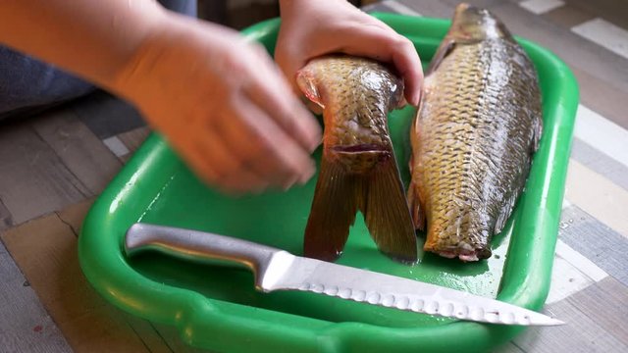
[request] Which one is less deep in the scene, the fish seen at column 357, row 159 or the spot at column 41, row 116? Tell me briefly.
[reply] I'd say the fish seen at column 357, row 159.
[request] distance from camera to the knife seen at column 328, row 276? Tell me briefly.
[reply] I'd say 0.861m.
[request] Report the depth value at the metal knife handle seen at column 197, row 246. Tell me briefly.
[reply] About 0.888m.
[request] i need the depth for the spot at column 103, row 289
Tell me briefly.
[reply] I'd estimate 0.881m.
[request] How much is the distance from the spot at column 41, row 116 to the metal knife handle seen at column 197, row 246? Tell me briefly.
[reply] It's about 0.303m.
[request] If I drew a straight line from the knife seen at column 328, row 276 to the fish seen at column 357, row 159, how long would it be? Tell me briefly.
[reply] roughly 0.089m
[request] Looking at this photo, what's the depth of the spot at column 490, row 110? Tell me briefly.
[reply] I'd say 1.004m.
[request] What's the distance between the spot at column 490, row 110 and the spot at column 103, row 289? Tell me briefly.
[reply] About 0.352m, straight-line.
